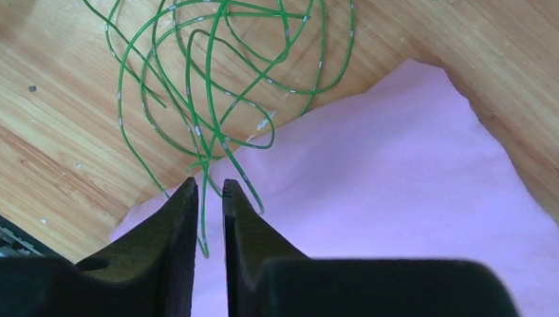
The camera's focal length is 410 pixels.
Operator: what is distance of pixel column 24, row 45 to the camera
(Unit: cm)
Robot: 21.6 centimetres
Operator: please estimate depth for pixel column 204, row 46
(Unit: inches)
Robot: 8.4 inches
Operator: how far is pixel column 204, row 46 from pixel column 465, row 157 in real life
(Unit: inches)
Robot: 5.5 inches
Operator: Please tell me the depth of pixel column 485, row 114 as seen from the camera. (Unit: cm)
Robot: 22.4 centimetres
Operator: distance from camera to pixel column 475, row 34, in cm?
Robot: 20.6 centimetres
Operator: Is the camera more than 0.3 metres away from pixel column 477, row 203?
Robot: no
